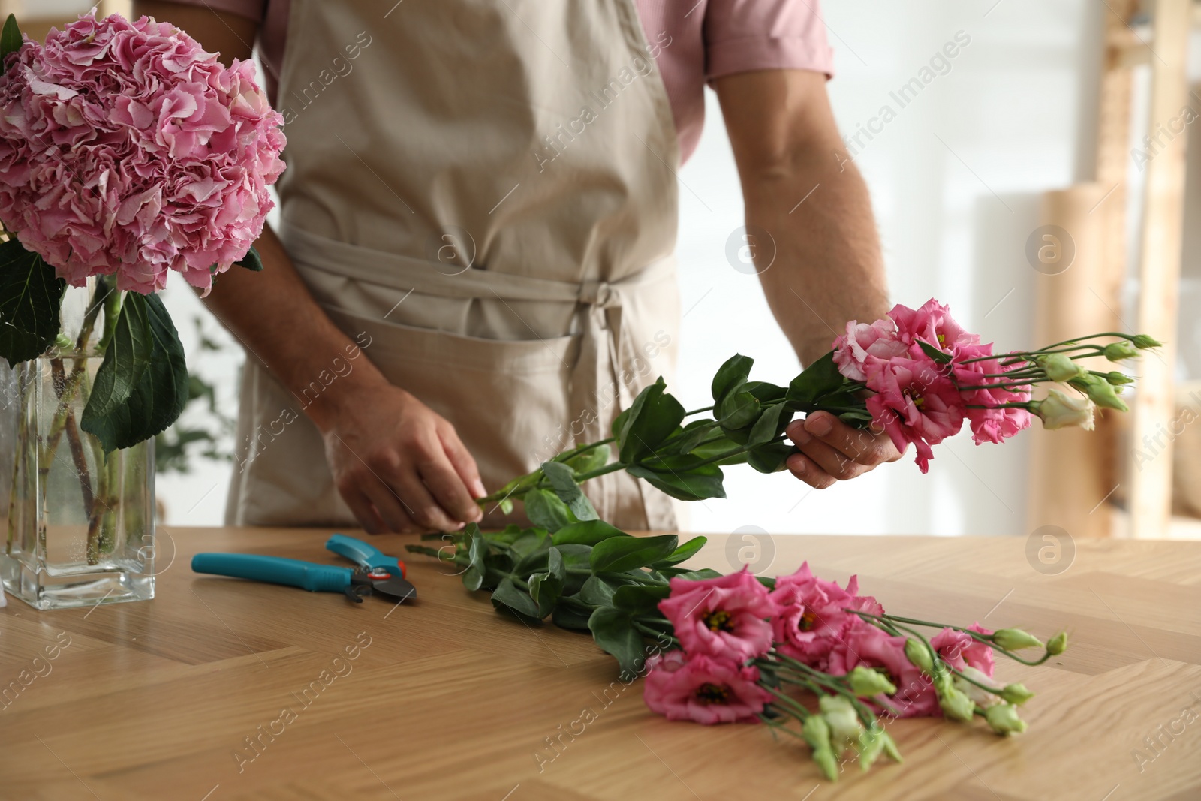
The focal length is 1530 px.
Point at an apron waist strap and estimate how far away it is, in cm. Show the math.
Position in the image: (456, 276)
Endpoints: (287, 251), (672, 276)
Size in the image = √((672 − 287)² + (276 − 251)²) = 386 px
Real size ≈ 40.1 cm
Depth = focal length × real size ÷ size in the image = 1530 × 40.1 ÷ 386 = 158.9 cm
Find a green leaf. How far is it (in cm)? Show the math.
Position in the image: (148, 389)
Endpoints: (121, 447), (170, 314)
Size in the image = √((170 − 121)² + (447 − 314)²) = 142 px
Real size ≈ 10.4 cm
Depth = focal length × real size ÷ size in the image = 1530 × 10.4 ÷ 142 = 112.1 cm
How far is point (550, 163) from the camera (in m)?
1.561
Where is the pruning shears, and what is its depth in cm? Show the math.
Position in the image: (317, 573)
Endpoints: (192, 561), (404, 576)
Size in the image = √((404 − 192)² + (576 − 561)²) = 213 px
Real size ≈ 17.3 cm
Depth = focal length × real size ÷ size in the image = 1530 × 17.3 ÷ 213 = 124.3 cm
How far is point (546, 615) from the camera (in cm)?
112.6
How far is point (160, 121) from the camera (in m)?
1.047
